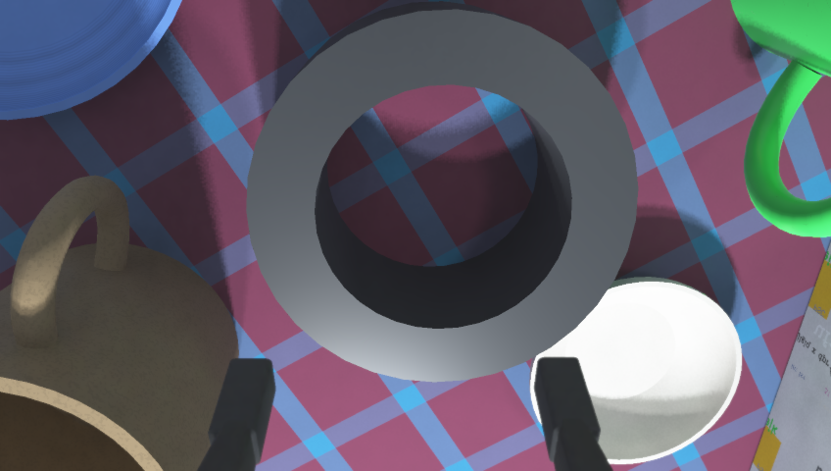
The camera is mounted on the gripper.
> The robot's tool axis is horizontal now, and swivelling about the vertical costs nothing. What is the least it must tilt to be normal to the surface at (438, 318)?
0 deg
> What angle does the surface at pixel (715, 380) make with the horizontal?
60 deg
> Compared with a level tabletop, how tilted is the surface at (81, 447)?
86 deg
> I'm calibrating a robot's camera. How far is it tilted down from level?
68 deg
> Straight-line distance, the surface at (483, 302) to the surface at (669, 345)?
10 cm
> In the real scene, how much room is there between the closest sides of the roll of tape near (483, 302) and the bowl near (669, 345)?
1 cm
